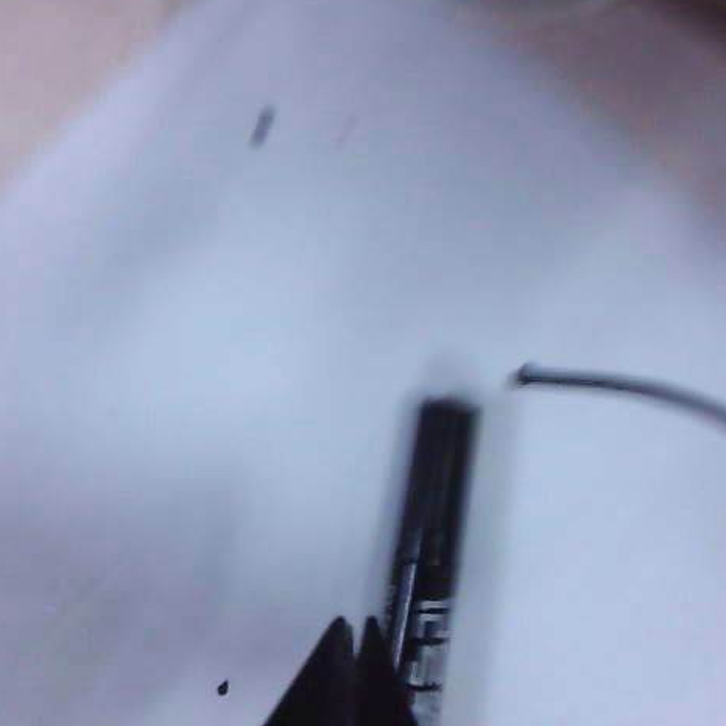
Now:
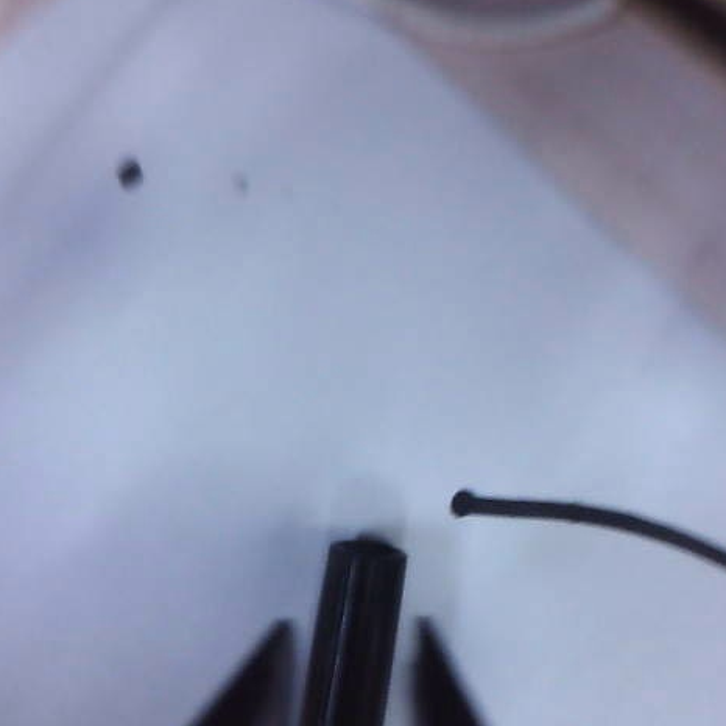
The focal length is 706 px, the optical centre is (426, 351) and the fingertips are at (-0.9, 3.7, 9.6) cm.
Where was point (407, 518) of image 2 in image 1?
[481, 383]
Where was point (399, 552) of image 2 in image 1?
[475, 402]
